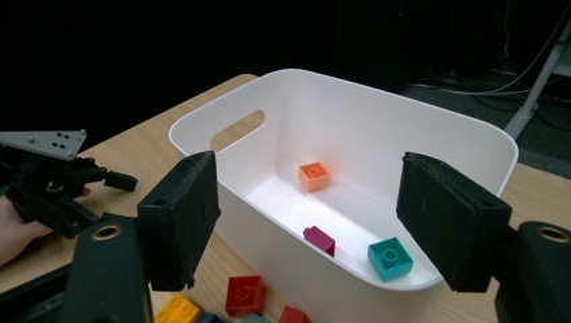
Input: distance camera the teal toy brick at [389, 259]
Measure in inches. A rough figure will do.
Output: Estimated at 12 in.
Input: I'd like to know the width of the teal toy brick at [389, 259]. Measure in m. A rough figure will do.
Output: Around 0.03 m across.
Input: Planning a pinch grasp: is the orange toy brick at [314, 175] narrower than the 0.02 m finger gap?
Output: No.
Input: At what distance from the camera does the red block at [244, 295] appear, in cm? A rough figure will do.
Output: Roughly 28 cm.
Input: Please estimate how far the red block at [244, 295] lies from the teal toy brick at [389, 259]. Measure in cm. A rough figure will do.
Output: Approximately 15 cm.
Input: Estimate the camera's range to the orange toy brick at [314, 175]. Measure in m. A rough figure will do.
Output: It's 0.38 m away.
